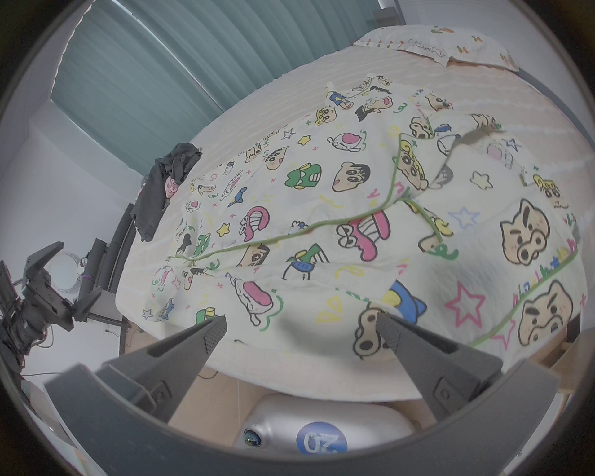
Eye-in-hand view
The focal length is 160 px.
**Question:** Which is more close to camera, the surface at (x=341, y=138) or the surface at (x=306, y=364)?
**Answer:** the surface at (x=306, y=364)

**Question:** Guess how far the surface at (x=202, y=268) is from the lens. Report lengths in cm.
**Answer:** 19.1 cm

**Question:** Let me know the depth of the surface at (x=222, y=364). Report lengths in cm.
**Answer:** 14.4 cm

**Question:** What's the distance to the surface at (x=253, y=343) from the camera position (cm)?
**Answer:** 12.9 cm

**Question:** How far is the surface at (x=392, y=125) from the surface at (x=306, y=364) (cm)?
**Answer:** 26.9 cm

